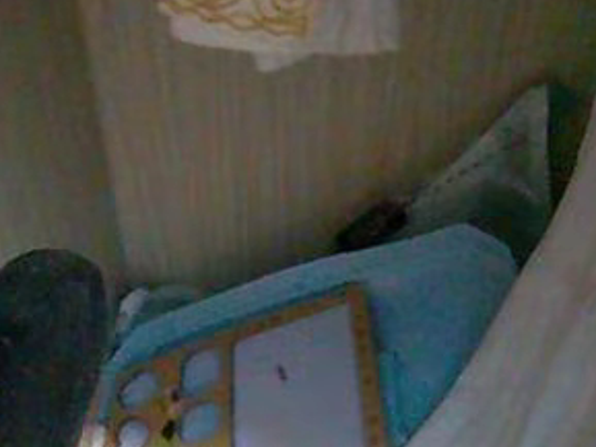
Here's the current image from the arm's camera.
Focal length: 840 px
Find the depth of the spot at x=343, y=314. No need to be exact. I'd estimate 574 mm.
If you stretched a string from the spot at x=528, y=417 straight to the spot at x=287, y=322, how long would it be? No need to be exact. Straight line: 211 mm.
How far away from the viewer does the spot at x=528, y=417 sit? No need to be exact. 428 mm.
